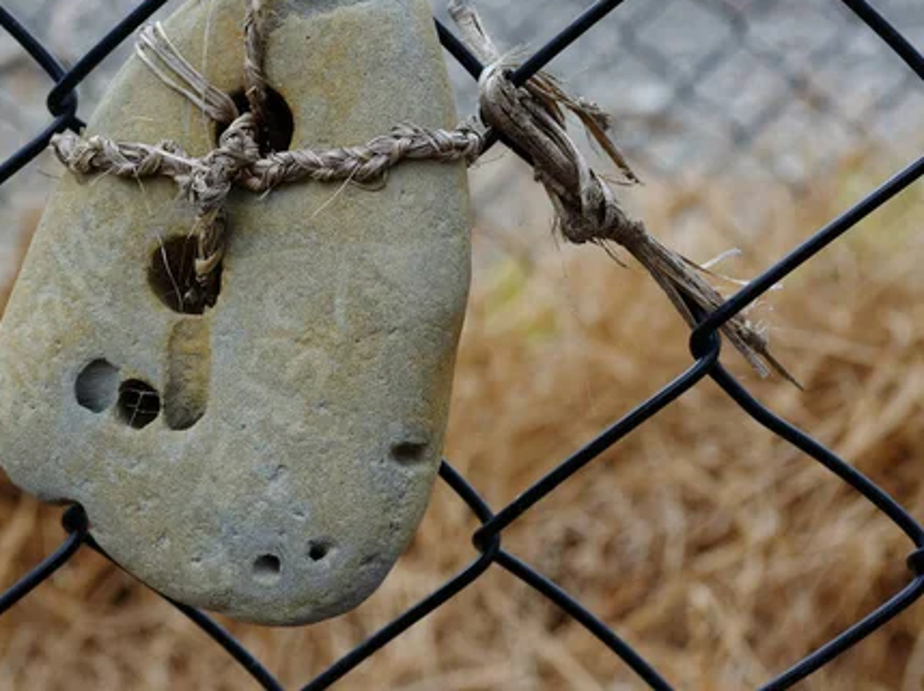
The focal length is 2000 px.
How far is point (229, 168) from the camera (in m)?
0.323
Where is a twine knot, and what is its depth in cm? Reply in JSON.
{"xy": [591, 188], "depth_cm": 34.2}
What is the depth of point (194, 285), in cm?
34.1
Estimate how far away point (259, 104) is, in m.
0.330
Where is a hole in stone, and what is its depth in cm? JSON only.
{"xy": [182, 276], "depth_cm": 34.1}
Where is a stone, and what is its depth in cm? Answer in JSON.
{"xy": [289, 326], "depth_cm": 32.7}
